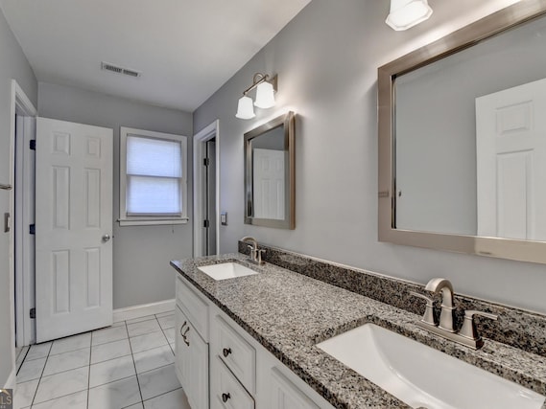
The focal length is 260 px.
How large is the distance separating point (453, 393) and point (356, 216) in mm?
698

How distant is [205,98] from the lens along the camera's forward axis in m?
2.80

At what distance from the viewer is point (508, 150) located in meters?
0.80

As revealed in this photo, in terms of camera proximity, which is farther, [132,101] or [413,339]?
[132,101]

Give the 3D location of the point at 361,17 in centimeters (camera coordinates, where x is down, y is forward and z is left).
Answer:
(-87, 124, -41)

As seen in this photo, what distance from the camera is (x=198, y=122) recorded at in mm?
3065

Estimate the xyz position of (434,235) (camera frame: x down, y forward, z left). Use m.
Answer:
(0.11, 0.96, -0.57)

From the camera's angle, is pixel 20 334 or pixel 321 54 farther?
pixel 20 334

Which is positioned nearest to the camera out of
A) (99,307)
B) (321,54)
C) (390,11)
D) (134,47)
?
(390,11)

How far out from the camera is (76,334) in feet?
7.84

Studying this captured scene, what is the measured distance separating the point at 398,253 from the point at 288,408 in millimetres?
694

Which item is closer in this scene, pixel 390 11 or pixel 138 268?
pixel 390 11

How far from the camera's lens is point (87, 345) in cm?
224

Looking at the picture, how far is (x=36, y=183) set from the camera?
219cm

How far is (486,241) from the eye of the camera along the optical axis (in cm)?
83

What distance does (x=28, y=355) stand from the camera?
203 centimetres

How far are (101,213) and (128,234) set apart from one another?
38 cm

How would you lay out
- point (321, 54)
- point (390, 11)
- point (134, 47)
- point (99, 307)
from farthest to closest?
point (99, 307) > point (134, 47) > point (321, 54) > point (390, 11)

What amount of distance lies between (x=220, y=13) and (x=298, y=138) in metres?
0.92

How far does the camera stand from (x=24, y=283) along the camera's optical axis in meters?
2.15

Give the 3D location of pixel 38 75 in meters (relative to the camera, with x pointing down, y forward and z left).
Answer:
(-1.16, 2.22, 2.09)

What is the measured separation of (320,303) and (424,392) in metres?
0.40

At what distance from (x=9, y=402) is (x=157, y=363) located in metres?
0.85
